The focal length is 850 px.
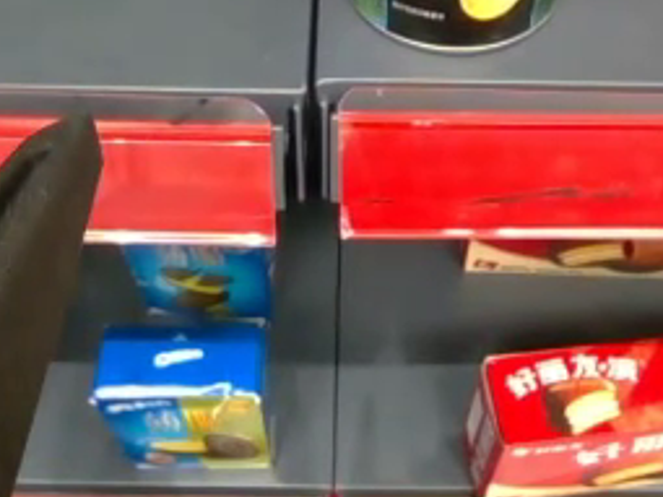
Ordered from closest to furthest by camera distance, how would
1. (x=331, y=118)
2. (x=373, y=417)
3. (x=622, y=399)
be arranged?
(x=331, y=118)
(x=622, y=399)
(x=373, y=417)

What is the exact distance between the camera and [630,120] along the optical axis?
0.24 meters

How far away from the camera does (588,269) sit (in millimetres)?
632

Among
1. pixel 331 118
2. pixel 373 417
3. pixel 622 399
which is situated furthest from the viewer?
pixel 373 417

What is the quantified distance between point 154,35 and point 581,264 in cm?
44.4

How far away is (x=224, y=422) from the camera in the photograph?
0.53 metres

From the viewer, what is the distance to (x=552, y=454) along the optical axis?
0.51 m

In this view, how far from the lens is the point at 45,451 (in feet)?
1.91

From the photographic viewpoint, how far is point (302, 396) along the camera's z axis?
1.997ft

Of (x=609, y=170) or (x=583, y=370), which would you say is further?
(x=583, y=370)

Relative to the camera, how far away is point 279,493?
0.58m

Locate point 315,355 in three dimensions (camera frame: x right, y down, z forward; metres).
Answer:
(-0.010, 0.076, 0.623)

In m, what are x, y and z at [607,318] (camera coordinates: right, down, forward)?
(0.204, 0.051, 0.624)

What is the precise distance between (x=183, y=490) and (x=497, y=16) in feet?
1.42

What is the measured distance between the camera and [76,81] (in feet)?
0.82

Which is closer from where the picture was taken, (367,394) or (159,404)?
(159,404)

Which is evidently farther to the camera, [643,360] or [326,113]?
[643,360]

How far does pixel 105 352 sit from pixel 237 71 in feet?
1.00

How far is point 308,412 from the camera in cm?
60.3

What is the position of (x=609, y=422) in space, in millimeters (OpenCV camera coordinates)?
(164, 102, 501)

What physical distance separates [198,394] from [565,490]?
0.25 metres

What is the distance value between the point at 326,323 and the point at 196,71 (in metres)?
0.40
